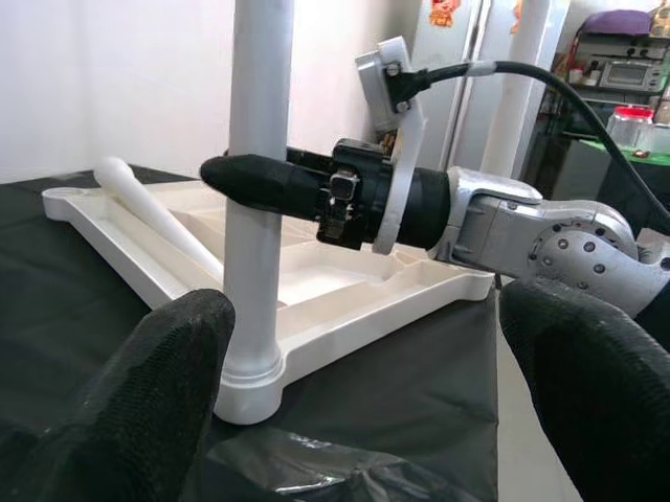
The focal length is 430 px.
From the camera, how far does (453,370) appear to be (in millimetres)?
394

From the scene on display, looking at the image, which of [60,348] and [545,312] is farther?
[60,348]

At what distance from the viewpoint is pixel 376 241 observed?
9.57 inches

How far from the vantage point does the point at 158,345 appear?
0.236 ft

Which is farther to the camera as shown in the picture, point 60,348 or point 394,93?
point 60,348

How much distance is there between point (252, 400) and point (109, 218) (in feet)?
1.378

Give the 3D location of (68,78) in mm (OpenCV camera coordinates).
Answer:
(-494, -317, 785)

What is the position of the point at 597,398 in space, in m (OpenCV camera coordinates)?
(0.042, 0.024, 0.069)

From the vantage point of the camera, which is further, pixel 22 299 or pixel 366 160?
pixel 22 299

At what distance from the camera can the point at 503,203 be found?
0.762ft

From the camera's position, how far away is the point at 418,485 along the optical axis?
0.887 ft

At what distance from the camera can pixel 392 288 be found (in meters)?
0.499

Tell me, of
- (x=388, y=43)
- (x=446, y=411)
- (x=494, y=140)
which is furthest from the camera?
(x=494, y=140)

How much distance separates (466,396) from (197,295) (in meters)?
0.323

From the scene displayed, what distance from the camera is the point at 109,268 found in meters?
0.488

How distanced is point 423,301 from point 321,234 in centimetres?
26.2

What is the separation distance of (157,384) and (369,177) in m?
0.183

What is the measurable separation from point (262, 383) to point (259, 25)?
8.85 inches

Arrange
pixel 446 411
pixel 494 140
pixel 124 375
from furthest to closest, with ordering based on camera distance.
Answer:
1. pixel 494 140
2. pixel 446 411
3. pixel 124 375

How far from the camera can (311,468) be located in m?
0.272

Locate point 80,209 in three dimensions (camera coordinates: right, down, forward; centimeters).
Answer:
(-33.4, -5.3, 55.5)

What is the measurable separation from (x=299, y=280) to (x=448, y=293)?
181 millimetres

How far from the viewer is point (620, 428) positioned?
0.064 metres
